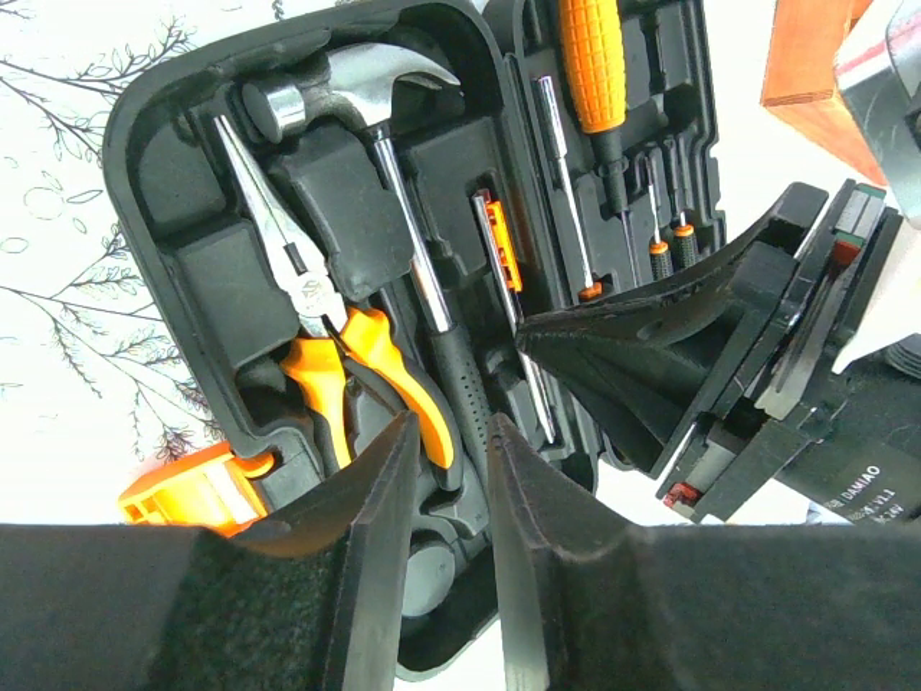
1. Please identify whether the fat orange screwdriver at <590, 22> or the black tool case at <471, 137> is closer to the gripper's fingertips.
black tool case
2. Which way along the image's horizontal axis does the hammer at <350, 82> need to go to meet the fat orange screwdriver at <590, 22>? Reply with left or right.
right
